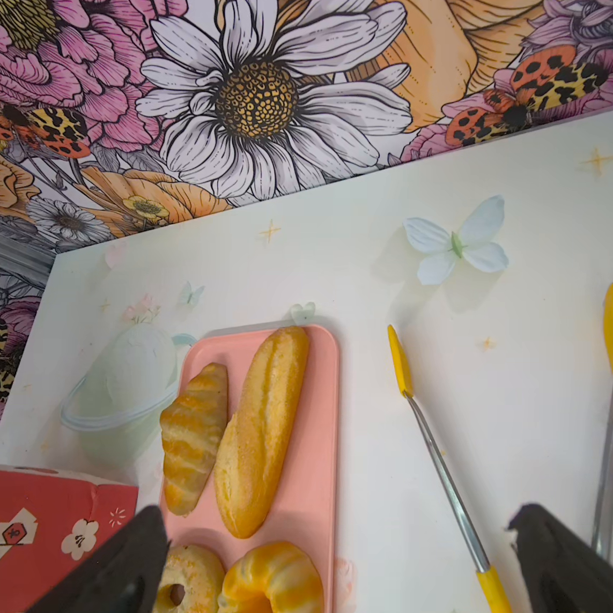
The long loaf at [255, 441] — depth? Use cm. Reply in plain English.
Measured from the camera, the long loaf at [255, 441] is 34.8 centimeters away.
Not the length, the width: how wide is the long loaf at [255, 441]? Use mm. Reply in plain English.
The real-world width of the long loaf at [255, 441] is close to 64 millimeters.
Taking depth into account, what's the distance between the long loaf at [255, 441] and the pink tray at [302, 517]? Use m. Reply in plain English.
The long loaf at [255, 441] and the pink tray at [302, 517] sit about 0.083 meters from each other.
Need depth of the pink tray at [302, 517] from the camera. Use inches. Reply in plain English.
Relative to the camera, the pink tray at [302, 517] sits at a depth of 13.8 inches.
